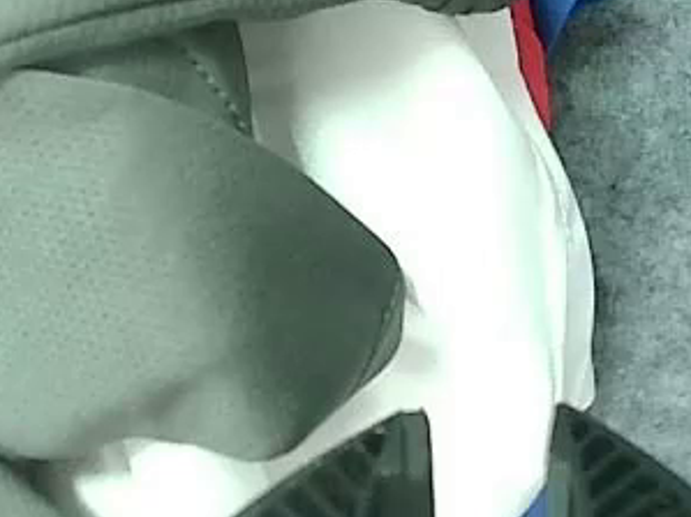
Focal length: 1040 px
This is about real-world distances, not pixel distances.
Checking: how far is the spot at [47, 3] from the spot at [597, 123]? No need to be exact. 14 centimetres
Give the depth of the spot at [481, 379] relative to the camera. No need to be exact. 18 centimetres
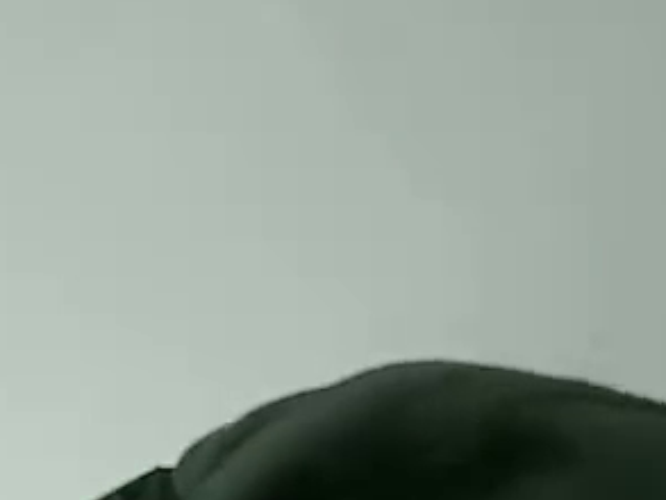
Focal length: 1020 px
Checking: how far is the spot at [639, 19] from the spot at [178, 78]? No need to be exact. 24 centimetres
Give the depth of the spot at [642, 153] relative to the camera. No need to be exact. 56 centimetres
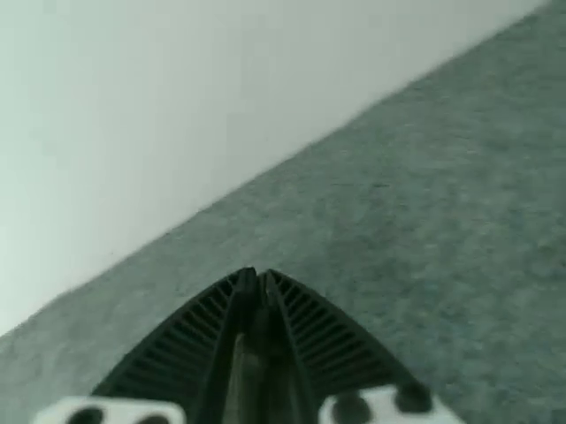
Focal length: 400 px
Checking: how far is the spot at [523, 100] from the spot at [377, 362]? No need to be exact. 46 centimetres
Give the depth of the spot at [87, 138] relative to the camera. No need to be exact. 37 centimetres
